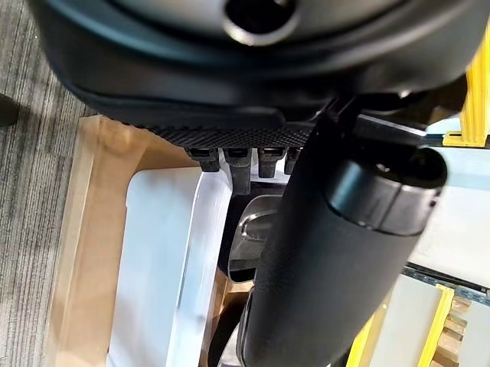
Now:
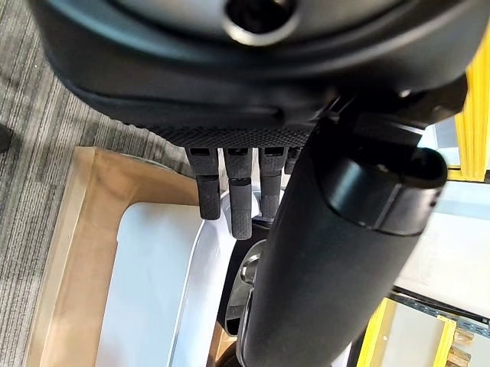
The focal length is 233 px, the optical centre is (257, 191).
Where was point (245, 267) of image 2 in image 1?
[245, 225]
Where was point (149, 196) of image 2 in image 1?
[154, 164]
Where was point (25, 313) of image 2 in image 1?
[45, 277]
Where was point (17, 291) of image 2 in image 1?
[37, 257]
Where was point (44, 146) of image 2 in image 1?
[50, 118]
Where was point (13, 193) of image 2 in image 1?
[25, 164]
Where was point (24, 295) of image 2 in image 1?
[43, 260]
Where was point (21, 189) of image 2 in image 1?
[32, 160]
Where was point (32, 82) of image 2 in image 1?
[34, 53]
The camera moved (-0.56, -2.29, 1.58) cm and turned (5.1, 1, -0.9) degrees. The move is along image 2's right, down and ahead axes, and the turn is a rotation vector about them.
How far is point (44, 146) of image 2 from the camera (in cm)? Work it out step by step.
Same point in image 1: (50, 118)
Lens distortion: small
Without the rotation = (50, 118) rotated by (-5.1, -1, 0.9) degrees = (49, 136)
Parallax in y = 136 - 146 = -10 px
Pixels from centre = 136 - 191 = -55 px
Depth = (focal length · move down - pixels from centre · move ahead) / parallax = (233 · (-2.29) - (-55) · 1.58) / (-10) = (-533.57 - (-86.9)) / (-10) = -446.67 / (-10) = 44.7 cm
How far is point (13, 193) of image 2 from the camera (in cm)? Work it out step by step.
Same point in image 1: (25, 164)
Lens distortion: small
Without the rotation = (25, 164) rotated by (-5.1, -1, 0.9) degrees = (19, 181)
Parallax in y = 181 - 193 = -12 px
Pixels from centre = 181 - 191 = -10 px
Depth = (focal length · move down - pixels from centre · move ahead) / parallax = (233 · (-2.29) - (-10) · 1.58) / (-12) = (-533.57 - (-15.8)) / (-12) = -517.77 / (-12) = 43.1 cm
